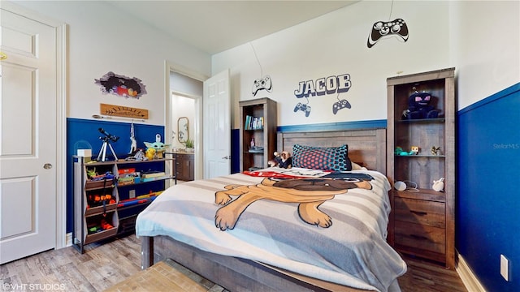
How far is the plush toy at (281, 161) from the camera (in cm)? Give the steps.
Edges: (268, 161), (292, 161)
Actual size ≈ 31.2 cm
Apparent size = 292 − 268 = 24 px
Focal length ≈ 200 px
Depth = focal length × actual size ÷ apparent size = 200 × 31.2 ÷ 24 = 260.0 cm
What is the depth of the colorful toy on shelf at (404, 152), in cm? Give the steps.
Edges: (394, 151), (419, 150)
Actual size ≈ 26.3 cm
Apparent size = √((419 − 394)² + (151 − 150)²) = 25 px
Depth = focal length × actual size ÷ apparent size = 200 × 26.3 ÷ 25 = 210.4 cm
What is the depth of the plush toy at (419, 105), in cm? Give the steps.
Edges: (403, 111), (441, 111)
Actual size ≈ 38.1 cm
Apparent size = 441 − 403 = 38 px
Depth = focal length × actual size ÷ apparent size = 200 × 38.1 ÷ 38 = 200.5 cm
